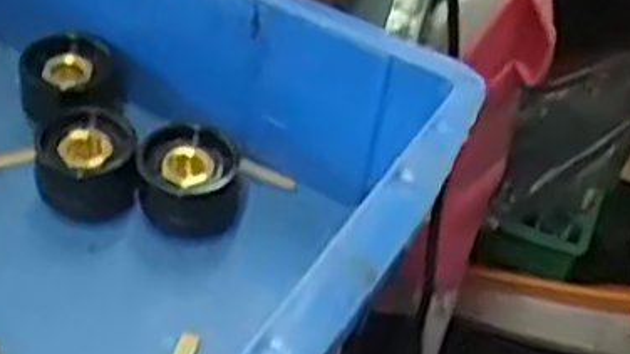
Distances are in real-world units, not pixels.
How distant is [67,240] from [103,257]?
0.61 inches

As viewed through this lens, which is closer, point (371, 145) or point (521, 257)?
point (371, 145)

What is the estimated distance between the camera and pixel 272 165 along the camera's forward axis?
446 millimetres

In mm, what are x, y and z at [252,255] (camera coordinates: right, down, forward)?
(-24, 29, 410)

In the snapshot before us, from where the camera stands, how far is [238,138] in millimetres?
445

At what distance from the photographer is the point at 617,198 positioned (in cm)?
139.9

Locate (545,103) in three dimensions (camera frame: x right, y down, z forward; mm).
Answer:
(263, -84, 1278)

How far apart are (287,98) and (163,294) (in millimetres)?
89

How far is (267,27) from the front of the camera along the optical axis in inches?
15.97

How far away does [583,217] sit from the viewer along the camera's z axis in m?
1.30

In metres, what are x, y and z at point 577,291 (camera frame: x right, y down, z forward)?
(0.296, 0.129, 1.262)

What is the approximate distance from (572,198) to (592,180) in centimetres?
3.2

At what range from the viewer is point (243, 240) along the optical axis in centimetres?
41.3

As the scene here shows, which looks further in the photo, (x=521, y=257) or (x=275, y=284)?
(x=521, y=257)

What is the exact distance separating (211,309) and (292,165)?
76 mm

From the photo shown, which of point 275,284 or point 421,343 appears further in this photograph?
point 421,343

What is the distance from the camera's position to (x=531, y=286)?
4.148 ft

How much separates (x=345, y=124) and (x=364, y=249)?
4.29 inches

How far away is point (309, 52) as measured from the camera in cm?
40.4

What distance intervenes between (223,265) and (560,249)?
92.4 cm

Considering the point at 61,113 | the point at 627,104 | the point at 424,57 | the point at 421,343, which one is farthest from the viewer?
the point at 627,104

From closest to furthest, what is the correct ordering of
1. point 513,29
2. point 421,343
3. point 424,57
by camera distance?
point 424,57, point 513,29, point 421,343

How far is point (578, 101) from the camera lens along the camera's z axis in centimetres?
125.3
